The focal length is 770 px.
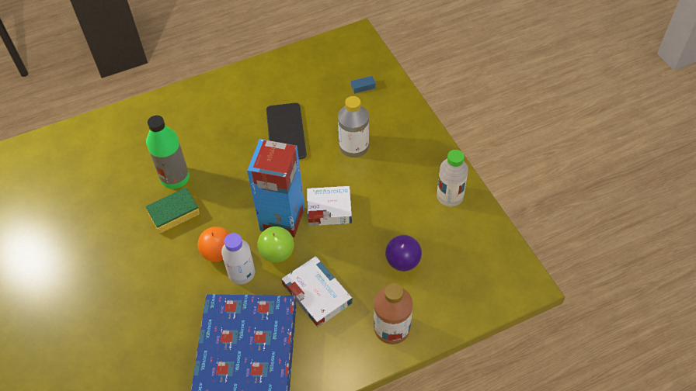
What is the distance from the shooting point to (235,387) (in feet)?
4.15

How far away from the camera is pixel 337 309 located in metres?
1.37

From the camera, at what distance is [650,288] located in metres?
2.29

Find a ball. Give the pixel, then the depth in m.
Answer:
[403, 253], 1.378 m

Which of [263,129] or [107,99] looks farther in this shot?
[107,99]

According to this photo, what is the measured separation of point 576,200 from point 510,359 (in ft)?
1.99

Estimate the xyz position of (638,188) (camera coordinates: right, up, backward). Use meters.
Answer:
(0.938, 0.024, -2.502)

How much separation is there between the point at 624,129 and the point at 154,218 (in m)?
1.78

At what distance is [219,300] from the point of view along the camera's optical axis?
4.452 feet

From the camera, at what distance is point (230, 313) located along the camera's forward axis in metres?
1.34

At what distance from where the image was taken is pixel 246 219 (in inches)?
59.19

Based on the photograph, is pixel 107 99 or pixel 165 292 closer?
pixel 165 292

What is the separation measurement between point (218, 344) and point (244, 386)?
91 millimetres

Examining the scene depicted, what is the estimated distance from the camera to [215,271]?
56.59 inches

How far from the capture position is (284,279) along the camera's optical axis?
1397 millimetres

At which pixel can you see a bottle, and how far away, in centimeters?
[392, 314], 126.5 centimeters

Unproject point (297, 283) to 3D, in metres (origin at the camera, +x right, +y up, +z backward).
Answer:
(-0.092, -0.159, -1.392)

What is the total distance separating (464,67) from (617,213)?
781 millimetres

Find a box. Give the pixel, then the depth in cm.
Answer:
(328, 205), 148.4 cm

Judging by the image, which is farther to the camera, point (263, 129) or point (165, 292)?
point (263, 129)
